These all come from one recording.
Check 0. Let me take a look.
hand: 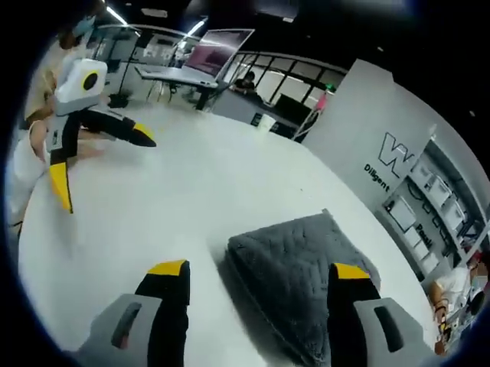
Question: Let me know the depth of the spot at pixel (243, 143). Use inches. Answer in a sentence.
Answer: In camera coordinates, the spot at pixel (243, 143) has a depth of 19.8 in.

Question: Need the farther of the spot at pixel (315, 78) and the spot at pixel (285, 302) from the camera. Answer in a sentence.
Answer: Ranking the spot at pixel (315, 78) and the spot at pixel (285, 302) by depth, the farther comes out as the spot at pixel (315, 78).

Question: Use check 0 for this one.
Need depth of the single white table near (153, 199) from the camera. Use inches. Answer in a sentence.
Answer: From the lens, the single white table near (153, 199) is about 7.3 in away.

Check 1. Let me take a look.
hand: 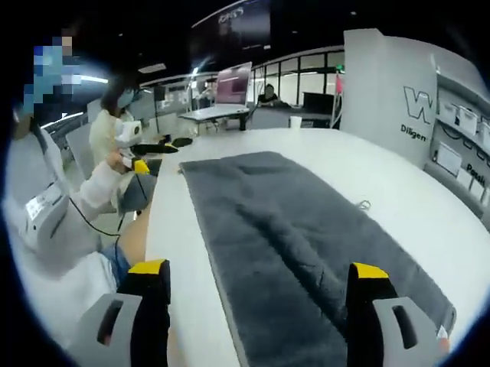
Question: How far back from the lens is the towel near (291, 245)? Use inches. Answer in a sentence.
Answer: Looking through the camera, the towel near (291, 245) is about 8.7 in away.

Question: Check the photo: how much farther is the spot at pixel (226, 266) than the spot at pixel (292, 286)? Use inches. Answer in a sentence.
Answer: Seen from the camera, the spot at pixel (226, 266) lies further off than the spot at pixel (292, 286) by about 1.0 in.

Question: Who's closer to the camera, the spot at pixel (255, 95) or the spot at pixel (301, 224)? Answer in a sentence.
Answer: Between the spot at pixel (255, 95) and the spot at pixel (301, 224), the one that comes first in depth is the spot at pixel (301, 224).

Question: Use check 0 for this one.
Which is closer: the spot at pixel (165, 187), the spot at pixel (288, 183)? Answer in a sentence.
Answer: Of the spot at pixel (165, 187) and the spot at pixel (288, 183), the shallower in depth is the spot at pixel (165, 187).

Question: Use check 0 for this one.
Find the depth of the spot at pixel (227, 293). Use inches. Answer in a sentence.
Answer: The distance between the camera and the spot at pixel (227, 293) comes out to 5.7 in.

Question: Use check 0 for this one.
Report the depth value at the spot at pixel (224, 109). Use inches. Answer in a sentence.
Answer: The distance from the camera to the spot at pixel (224, 109) is 96.5 in.

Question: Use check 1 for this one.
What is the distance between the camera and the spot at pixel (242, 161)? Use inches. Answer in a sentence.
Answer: Measured from the camera, the spot at pixel (242, 161) is 18.9 in away.

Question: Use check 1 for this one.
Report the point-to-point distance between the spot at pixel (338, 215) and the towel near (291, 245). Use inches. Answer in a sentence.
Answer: The distance of the spot at pixel (338, 215) from the towel near (291, 245) is about 4.7 in.

